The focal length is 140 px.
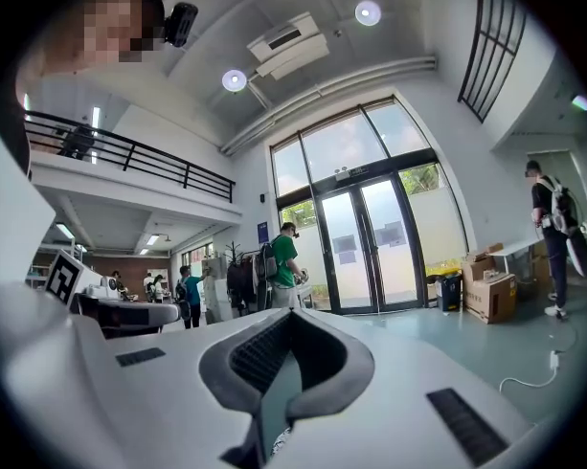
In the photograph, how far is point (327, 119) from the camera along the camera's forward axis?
295.1 cm

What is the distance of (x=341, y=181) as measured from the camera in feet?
8.730

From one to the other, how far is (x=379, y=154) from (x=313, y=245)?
225.0cm

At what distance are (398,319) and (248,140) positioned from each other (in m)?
5.056

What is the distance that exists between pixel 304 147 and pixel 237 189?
202.0 centimetres

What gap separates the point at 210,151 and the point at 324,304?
4708 mm

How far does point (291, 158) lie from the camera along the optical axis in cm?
339.0

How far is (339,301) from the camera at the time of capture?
247.2cm

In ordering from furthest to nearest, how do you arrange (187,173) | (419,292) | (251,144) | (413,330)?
(251,144)
(187,173)
(419,292)
(413,330)

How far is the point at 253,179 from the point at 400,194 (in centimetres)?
323.9

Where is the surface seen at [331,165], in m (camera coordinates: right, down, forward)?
(0.812, -1.481, 2.861)

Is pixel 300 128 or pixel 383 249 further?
pixel 300 128

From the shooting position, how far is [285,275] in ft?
5.234

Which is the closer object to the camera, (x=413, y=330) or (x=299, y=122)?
(x=413, y=330)

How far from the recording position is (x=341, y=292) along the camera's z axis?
2.491 metres

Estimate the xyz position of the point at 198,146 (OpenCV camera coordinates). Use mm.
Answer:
(-2451, -2289, 3039)

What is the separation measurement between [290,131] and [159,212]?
3.481 metres

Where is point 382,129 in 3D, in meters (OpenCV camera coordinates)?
(1.850, -2.198, 2.362)

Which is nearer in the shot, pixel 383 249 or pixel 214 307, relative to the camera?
pixel 383 249

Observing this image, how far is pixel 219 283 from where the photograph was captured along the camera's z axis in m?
3.004

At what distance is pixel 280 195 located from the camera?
3410 millimetres

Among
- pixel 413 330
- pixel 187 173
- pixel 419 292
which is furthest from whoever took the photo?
pixel 187 173

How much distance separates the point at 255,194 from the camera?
3359 mm
